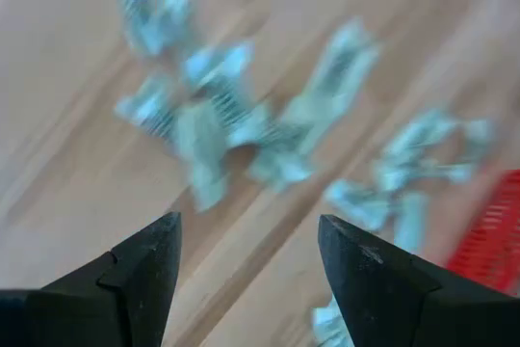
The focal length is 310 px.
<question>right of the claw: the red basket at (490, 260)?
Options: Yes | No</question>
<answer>Yes</answer>
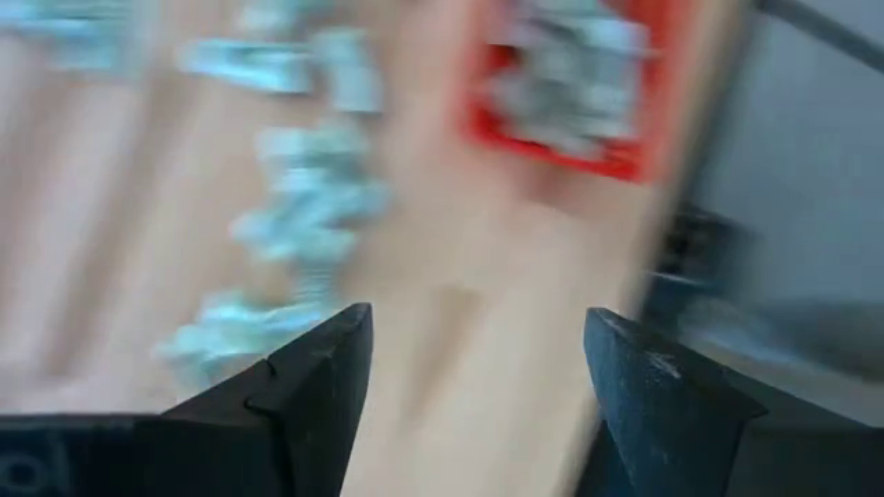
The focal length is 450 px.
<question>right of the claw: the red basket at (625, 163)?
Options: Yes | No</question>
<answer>Yes</answer>
